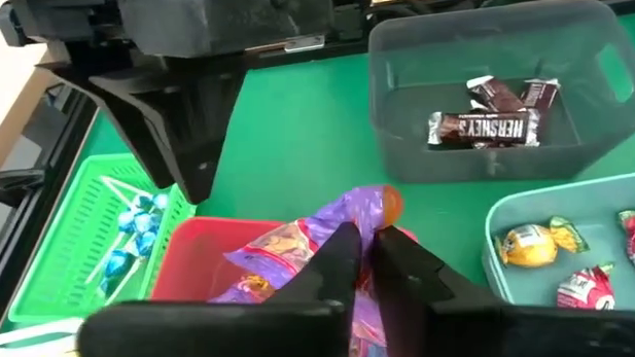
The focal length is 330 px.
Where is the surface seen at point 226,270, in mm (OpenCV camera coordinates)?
(-81, 82, 300)

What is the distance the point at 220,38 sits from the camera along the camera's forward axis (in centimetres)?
8.0

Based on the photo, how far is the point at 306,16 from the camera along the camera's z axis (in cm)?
9.8

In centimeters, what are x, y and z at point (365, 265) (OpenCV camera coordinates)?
(1.4, 2.5, 9.6)

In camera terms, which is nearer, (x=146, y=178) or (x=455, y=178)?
(x=455, y=178)

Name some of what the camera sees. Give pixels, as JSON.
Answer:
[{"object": "purple candy bag", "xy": [329, 224]}]

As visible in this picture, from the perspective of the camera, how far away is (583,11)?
27.6 centimetres

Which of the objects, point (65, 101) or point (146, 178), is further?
point (65, 101)

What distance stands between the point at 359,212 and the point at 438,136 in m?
0.23

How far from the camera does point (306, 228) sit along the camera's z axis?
117 millimetres

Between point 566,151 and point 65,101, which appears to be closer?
point 566,151

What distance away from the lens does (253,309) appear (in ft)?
0.12

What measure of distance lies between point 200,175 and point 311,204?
6.59 inches

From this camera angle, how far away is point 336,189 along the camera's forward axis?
32.3 cm

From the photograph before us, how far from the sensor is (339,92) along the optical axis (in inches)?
15.23

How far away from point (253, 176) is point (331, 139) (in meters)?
0.09

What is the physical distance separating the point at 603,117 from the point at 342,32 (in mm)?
271

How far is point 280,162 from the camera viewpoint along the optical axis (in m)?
0.35
